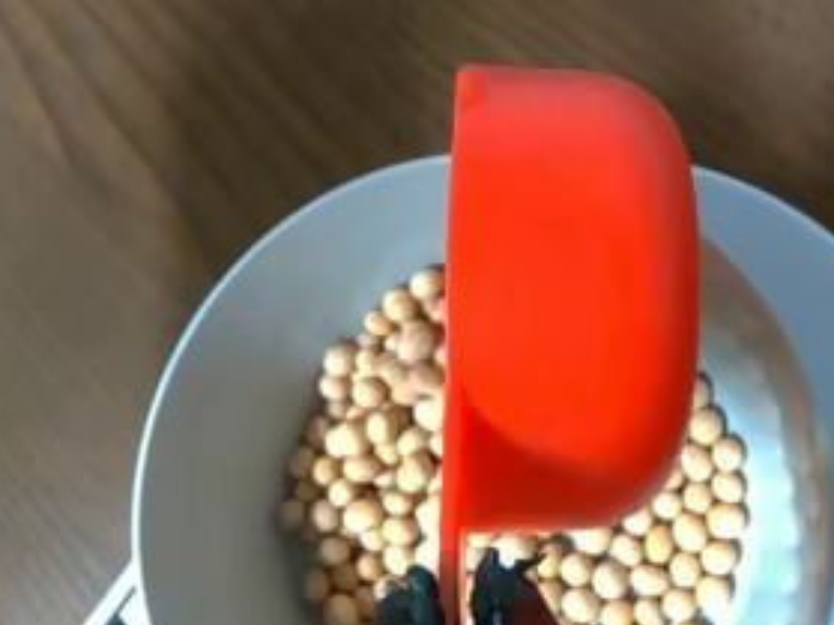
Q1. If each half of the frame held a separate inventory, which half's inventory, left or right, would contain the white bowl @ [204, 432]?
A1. Left

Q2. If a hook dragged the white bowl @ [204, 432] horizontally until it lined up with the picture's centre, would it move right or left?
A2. Right

